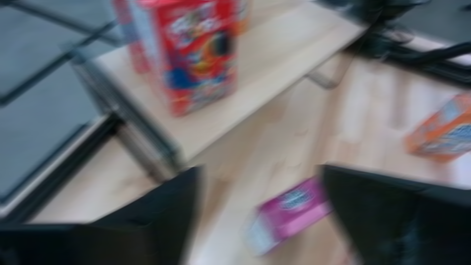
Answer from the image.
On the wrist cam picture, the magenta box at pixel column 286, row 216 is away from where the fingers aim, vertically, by ten centimetres down.
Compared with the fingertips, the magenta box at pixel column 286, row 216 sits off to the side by four centimetres right.
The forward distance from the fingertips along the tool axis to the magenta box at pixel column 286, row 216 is ten centimetres.
